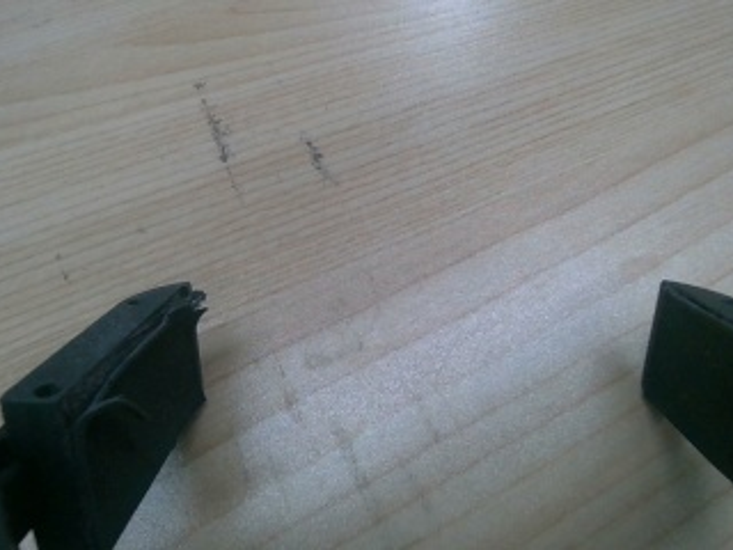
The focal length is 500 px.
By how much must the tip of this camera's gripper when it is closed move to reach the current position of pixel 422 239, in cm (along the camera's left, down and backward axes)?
(-0.3, -1.6, 0.0)

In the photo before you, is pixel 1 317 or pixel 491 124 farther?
pixel 491 124

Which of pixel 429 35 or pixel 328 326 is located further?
pixel 429 35

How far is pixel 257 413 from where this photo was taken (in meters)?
0.097

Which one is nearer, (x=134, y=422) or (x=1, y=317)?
(x=134, y=422)

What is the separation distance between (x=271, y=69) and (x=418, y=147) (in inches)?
1.91

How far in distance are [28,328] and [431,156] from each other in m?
0.099

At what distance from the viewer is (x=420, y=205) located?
118 millimetres

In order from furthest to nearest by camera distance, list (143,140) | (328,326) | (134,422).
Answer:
(143,140) → (328,326) → (134,422)

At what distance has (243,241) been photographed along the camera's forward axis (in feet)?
0.375

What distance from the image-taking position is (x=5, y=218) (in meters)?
0.118

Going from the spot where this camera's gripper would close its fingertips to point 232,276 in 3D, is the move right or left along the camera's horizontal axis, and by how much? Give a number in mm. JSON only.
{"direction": "left", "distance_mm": 40}

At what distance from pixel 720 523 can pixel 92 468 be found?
0.102 meters

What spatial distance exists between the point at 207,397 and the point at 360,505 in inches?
1.43

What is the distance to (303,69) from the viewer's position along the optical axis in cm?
13.8

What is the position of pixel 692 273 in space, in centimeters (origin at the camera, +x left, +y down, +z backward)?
(-7.2, 0.0, -10.9)

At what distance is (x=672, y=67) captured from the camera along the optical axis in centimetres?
13.7

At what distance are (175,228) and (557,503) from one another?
0.099 meters

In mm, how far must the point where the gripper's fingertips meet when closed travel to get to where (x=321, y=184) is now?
37

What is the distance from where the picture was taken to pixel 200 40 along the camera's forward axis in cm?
14.4

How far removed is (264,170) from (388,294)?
0.148 feet

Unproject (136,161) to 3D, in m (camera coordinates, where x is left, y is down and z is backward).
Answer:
(0.058, -0.029, -0.125)

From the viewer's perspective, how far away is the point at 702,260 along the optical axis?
0.363 feet

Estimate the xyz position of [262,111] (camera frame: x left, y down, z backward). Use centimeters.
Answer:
(2.8, -4.3, -13.2)

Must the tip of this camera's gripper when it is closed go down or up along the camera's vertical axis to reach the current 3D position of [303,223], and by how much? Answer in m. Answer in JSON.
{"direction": "up", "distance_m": 0.020}

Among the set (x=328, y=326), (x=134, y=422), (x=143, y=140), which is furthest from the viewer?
(x=143, y=140)

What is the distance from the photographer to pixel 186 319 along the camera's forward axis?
0.081 m
